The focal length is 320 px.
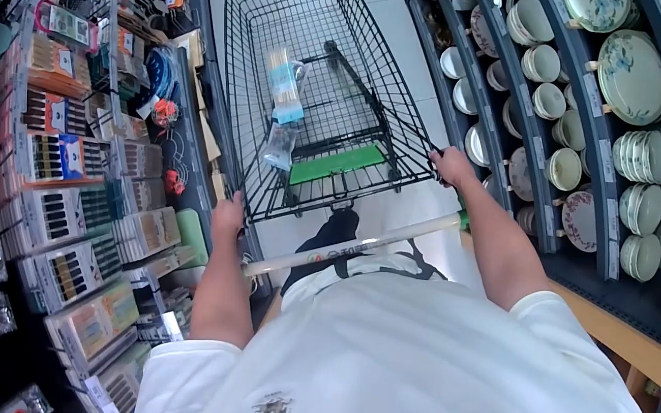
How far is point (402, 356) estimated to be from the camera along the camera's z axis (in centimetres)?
26.2

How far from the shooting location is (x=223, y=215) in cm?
64.3

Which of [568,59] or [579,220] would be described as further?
[579,220]

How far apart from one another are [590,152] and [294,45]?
995mm

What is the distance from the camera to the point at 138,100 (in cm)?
111.3

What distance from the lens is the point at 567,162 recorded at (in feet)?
2.514

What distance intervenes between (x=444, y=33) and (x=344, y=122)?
729 millimetres

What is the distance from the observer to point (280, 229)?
152.3cm

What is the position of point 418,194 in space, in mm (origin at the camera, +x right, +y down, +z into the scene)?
(434, -56, 1507)

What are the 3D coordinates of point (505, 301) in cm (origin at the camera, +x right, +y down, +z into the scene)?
(20.3, 11.3, 31.4)

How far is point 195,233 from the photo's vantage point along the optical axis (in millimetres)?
1132

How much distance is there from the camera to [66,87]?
555mm

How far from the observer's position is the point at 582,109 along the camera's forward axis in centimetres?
53.8

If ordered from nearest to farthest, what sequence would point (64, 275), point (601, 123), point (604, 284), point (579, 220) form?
point (64, 275) → point (601, 123) → point (604, 284) → point (579, 220)

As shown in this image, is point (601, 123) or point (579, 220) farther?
point (579, 220)

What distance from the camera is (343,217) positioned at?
130.8 centimetres

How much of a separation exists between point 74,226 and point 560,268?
1.293 meters

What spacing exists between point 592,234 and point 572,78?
0.512 meters

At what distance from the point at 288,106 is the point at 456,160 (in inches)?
25.09

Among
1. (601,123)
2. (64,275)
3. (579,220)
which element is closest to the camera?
(64,275)

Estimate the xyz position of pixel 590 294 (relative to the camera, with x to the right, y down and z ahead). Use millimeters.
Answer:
(672, 240, 584)

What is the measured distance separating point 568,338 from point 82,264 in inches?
32.42
